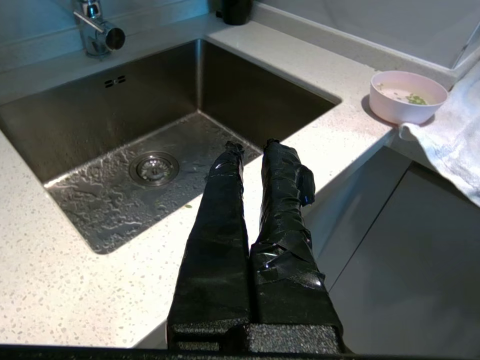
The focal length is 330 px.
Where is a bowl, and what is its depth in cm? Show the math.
Location: (413, 105)
Endpoints: (370, 94), (444, 102)
Span in the image = √((444 − 370)² + (102 − 94)²) = 74 px
Real span ≈ 11.7 cm
Depth = focal length × real span / span in the image = 330 × 11.7 / 74 = 52.2 cm
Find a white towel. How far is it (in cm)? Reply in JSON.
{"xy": [473, 140], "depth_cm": 50.8}
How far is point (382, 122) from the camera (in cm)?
54.2
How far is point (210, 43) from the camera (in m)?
0.771
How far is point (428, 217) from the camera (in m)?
0.586
